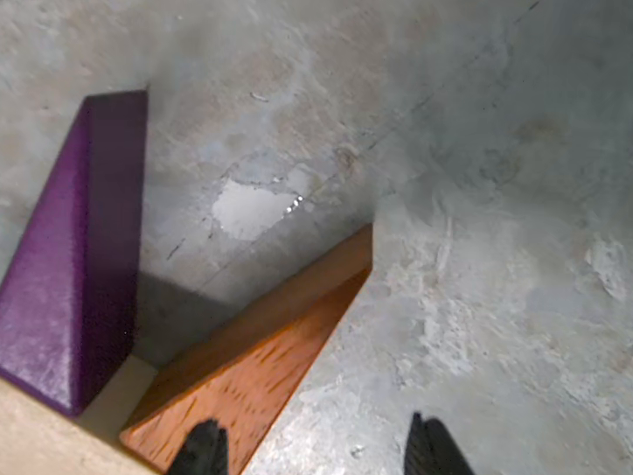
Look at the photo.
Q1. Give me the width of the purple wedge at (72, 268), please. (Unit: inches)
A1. My estimate is 1 inch.

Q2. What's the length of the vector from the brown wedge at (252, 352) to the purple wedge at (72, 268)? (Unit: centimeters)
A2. That's roughly 4 centimeters.

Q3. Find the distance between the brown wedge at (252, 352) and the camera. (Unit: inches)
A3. It's about 5 inches away.

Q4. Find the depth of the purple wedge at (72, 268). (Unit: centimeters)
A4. Looks like 12 centimeters.

